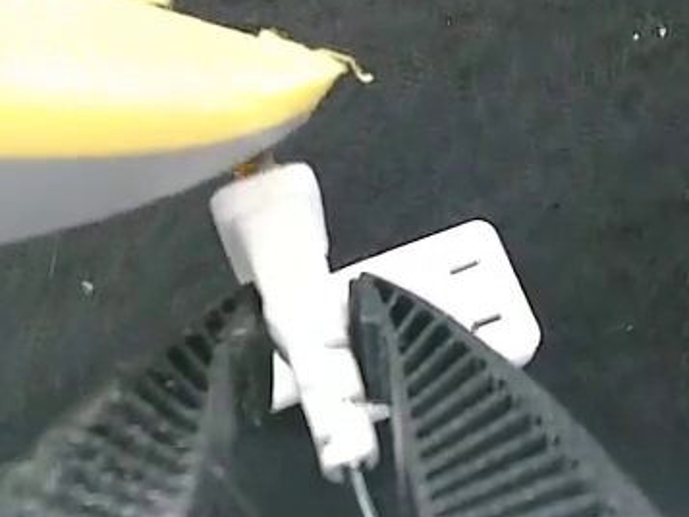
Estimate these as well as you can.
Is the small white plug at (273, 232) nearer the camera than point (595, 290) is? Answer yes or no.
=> Yes.
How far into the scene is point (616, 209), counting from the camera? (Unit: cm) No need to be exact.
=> 20
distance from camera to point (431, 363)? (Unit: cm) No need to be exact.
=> 11
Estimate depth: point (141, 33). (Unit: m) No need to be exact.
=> 0.10
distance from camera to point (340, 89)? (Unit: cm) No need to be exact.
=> 21
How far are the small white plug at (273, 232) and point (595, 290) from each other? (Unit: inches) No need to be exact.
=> 4
